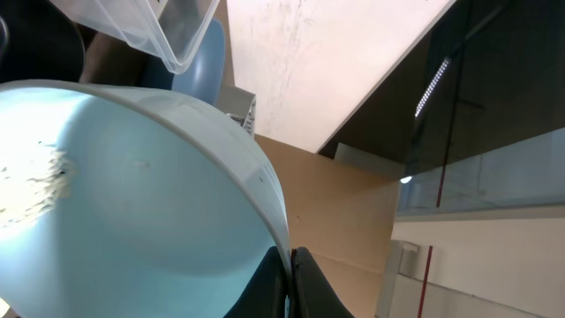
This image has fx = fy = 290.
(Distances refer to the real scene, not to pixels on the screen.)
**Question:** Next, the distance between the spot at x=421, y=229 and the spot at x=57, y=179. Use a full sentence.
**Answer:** The spot at x=421, y=229 and the spot at x=57, y=179 are 2870 mm apart.

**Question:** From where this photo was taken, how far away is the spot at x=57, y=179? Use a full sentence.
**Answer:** From the look of it, the spot at x=57, y=179 is 121 mm from the camera.

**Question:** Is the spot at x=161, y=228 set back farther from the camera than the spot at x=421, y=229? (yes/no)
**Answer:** no

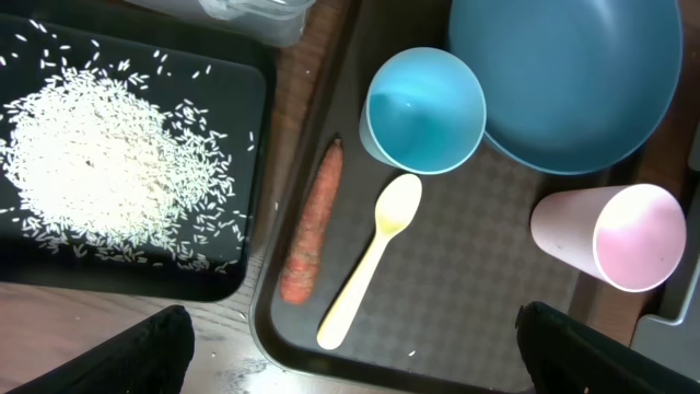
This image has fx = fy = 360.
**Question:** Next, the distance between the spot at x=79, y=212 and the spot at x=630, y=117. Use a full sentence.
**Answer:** The spot at x=79, y=212 and the spot at x=630, y=117 are 448 mm apart.

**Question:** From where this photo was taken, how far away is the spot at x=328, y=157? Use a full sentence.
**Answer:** From the look of it, the spot at x=328, y=157 is 278 mm from the camera.

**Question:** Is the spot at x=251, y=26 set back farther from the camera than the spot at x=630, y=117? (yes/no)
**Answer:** no

